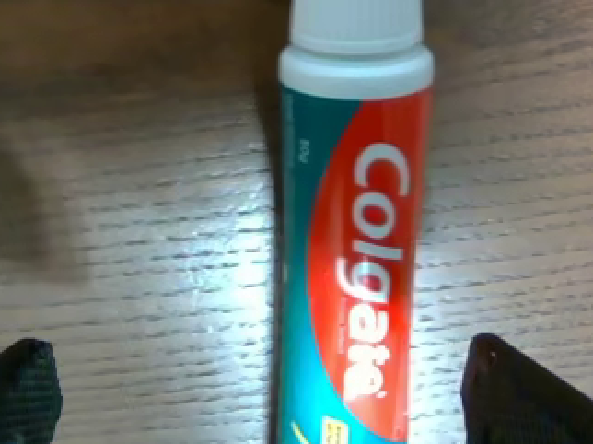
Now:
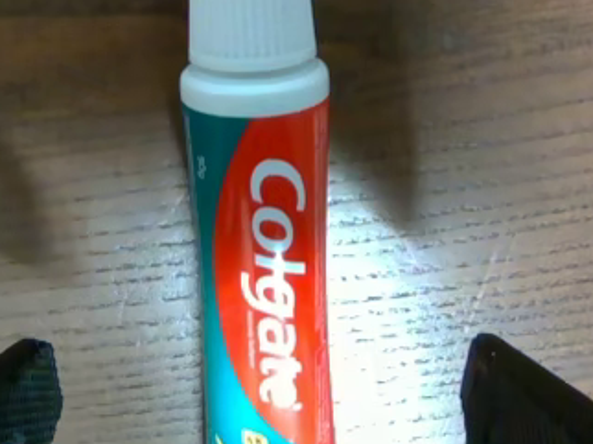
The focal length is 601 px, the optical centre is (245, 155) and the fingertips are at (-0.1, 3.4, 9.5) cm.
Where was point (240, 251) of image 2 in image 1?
[338, 236]
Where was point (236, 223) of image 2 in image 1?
[336, 208]
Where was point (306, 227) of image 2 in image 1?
[408, 212]
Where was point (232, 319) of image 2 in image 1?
[323, 305]
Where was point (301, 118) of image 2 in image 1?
[409, 102]
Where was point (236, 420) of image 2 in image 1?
[317, 407]
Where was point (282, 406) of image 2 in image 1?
[365, 393]
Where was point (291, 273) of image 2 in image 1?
[389, 259]
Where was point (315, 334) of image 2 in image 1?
[404, 321]
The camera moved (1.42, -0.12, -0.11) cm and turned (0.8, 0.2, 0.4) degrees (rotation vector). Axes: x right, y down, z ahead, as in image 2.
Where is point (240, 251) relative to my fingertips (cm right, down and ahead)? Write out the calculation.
In image 1: (338, 236)
Lens distortion: small
Corrected for the turn = (338, 236) rotated by (-0.8, -0.2, -0.4) degrees = (337, 244)
Disparity in x = 337 - 240 = 97 px
Pixels from centre = 337 - 245 = 92 px
Depth = (focal length * move right - pixels from centre * move ahead) / disparity = (601 * 1.42 - 92 * (-0.11)) / 97 = (853.42 - (-10.12)) / 97 = 863.54 / 97 = 8.9 cm
Right of the camera = (x - centre x) * depth / focal length = (240 - 245) * 8.9 / 601 = -0.1 cm
Down from the camera = (y - centre y) * depth / focal length = (251 - 155) * 8.9 / 601 = 1.4 cm
Offset = (right, down, depth) - fingertips = (-0.1, 1.4, 8.9) - (-0.1, 3.4, 9.5) = (0.0, -2.0, -0.6) cm
Between the fingers? no
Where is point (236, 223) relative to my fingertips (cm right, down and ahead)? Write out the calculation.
In image 1: (336, 208)
Lens distortion: small
Corrected for the turn = (336, 208) rotated by (-0.8, -0.2, -0.4) degrees = (334, 216)
Disparity in x = 334 - 236 = 98 px
Pixels from centre = 334 - 245 = 89 px
Depth = (focal length * move right - pixels from centre * move ahead) / disparity = (601 * 1.42 - 89 * (-0.11)) / 98 = (853.42 - (-9.79)) / 98 = 863.21 / 98 = 8.8 cm
Right of the camera = (x - centre x) * depth / focal length = (236 - 245) * 8.8 / 601 = -0.1 cm
Down from the camera = (y - centre y) * depth / focal length = (223 - 155) * 8.8 / 601 = 1.0 cm
Offset = (right, down, depth) - fingertips = (-0.1, 1.0, 8.8) - (-0.1, 3.4, 9.5) = (0.0, -2.4, -0.7) cm
Between the fingers? no
